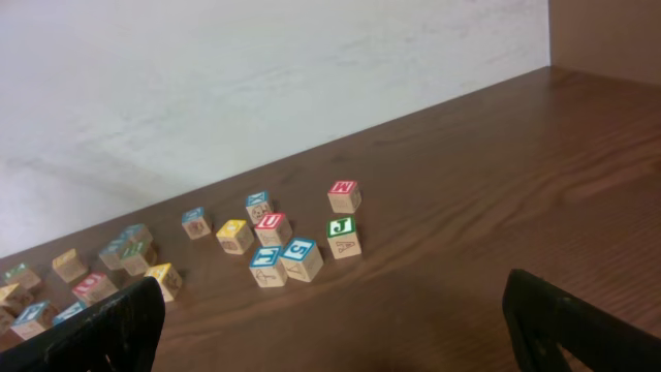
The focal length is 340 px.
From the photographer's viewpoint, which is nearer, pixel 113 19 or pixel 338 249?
pixel 338 249

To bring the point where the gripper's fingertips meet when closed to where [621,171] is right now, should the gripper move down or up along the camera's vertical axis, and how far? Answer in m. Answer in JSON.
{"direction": "up", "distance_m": 0.049}

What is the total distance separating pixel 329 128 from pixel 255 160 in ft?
0.489

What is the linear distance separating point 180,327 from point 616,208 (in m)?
0.437

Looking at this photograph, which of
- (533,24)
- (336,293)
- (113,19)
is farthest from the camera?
(533,24)

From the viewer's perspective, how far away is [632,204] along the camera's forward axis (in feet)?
1.001

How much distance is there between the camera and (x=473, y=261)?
0.995 feet

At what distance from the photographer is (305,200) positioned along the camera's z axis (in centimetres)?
47.7

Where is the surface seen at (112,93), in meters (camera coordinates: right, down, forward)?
(-0.338, -0.143, 0.522)

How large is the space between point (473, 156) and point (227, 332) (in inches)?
14.41

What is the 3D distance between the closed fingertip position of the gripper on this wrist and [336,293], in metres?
0.233

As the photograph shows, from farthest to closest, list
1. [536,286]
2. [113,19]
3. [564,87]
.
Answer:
[564,87], [113,19], [536,286]

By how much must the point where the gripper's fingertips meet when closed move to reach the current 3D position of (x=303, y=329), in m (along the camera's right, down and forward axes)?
(-0.021, 0.093, 0.201)

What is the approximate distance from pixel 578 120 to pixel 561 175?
14.2 cm

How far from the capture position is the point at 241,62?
0.539 m

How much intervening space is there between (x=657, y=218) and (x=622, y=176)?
6.9cm

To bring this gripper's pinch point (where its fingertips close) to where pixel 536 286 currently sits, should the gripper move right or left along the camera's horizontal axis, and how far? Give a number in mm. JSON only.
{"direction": "right", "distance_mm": 51}

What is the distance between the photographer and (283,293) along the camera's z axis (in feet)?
1.105

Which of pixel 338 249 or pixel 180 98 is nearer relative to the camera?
pixel 338 249

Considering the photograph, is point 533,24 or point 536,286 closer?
point 536,286

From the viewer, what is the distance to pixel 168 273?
0.374 metres

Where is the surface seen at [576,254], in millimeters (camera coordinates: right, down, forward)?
(208, 59, 277)

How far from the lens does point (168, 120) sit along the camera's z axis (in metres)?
0.556

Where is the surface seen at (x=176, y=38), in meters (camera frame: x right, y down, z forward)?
(-0.230, -0.222, 0.506)

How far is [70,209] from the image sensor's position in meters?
0.589

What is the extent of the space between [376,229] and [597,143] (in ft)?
0.936

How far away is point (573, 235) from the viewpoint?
295 mm
